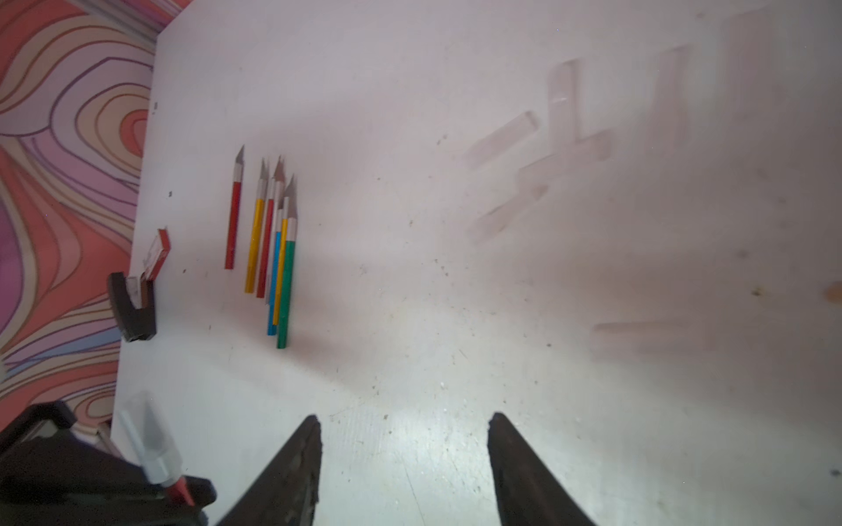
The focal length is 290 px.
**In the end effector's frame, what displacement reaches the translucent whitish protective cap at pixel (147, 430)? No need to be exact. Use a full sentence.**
The three-part move needed to put the fingertips on the translucent whitish protective cap at pixel (147, 430) is 4 inches to the left, 1 inch down and 1 inch forward.

